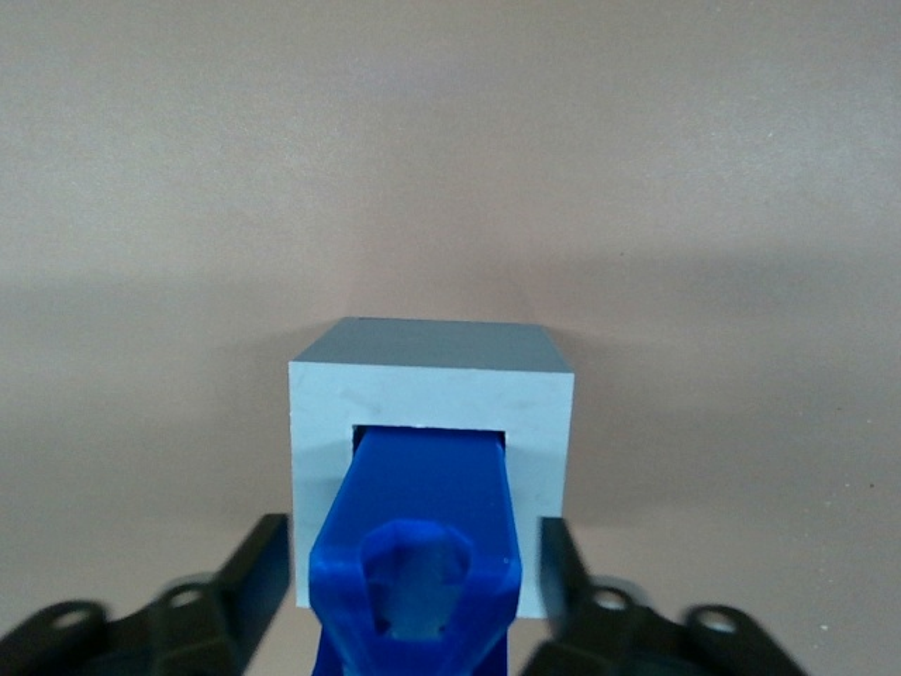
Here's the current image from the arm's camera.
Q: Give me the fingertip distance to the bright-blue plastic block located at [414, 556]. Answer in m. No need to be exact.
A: Looks like 0.03 m.
